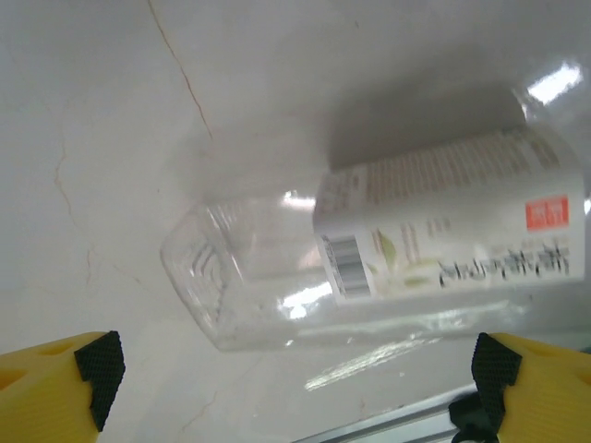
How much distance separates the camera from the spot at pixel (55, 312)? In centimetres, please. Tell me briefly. It's about 27.8 cm away.
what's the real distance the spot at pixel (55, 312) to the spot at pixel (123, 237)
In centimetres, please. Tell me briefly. I'd say 11.9 cm.
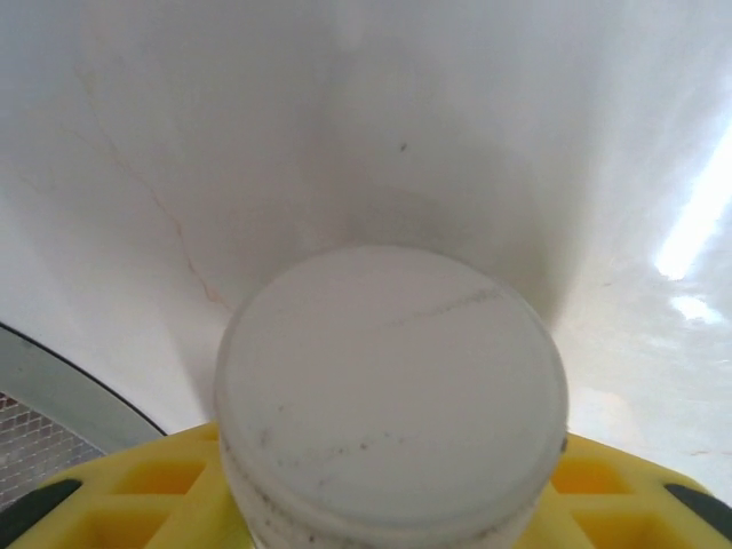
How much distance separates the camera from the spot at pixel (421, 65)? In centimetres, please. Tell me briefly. It's about 6.3 cm away.
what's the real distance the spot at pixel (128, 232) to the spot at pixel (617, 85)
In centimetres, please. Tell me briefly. I'd say 9.7 cm.
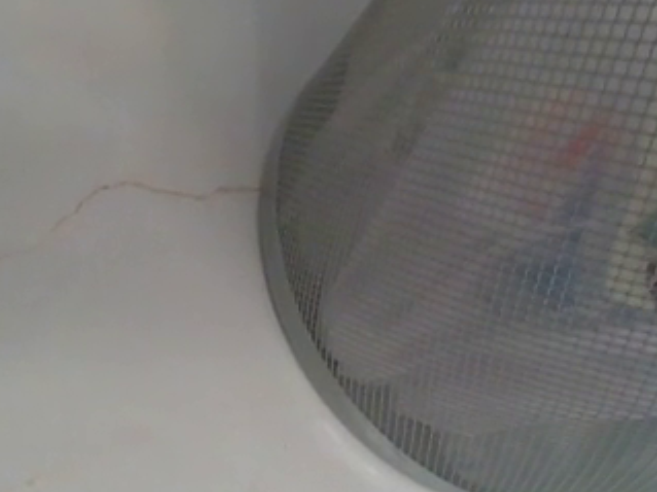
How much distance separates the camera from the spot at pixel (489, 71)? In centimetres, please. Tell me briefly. It's about 19.5 cm away.
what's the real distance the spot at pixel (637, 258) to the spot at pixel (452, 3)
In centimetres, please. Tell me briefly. I'd say 8.0 cm.
